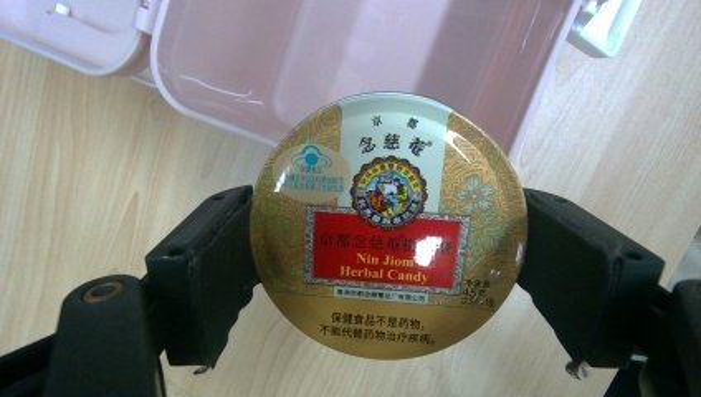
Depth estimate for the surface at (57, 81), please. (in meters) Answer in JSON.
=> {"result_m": 0.303}
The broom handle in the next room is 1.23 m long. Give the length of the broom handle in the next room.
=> The broom handle is 1.23 m long.
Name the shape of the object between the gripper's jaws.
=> Round, like a disc
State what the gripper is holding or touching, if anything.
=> The gripper is holding a round gold tin of Nin Jiom Herbal Candy.
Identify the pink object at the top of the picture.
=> It is a pink plastic container.
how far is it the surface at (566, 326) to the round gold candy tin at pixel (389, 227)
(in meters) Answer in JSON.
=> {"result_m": 0.044}
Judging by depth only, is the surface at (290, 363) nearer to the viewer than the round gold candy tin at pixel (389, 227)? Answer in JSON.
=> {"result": false}
